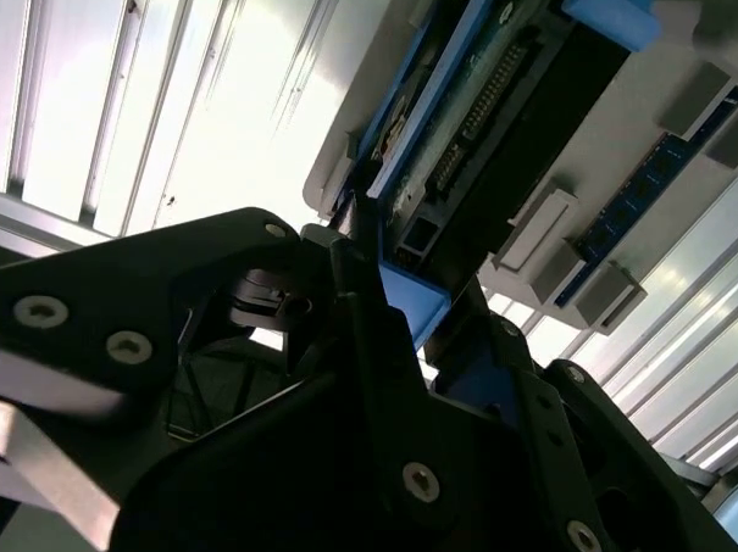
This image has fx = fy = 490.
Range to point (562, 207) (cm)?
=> Roughly 26.2 centimetres.
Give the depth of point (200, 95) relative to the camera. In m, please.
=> Roughly 0.248 metres.
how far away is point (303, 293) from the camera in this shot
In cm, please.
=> Roughly 11.2 centimetres.
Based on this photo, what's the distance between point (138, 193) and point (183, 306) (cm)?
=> Roughly 22.2 centimetres.
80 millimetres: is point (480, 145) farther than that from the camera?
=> Yes.
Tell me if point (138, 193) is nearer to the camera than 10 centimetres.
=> No.
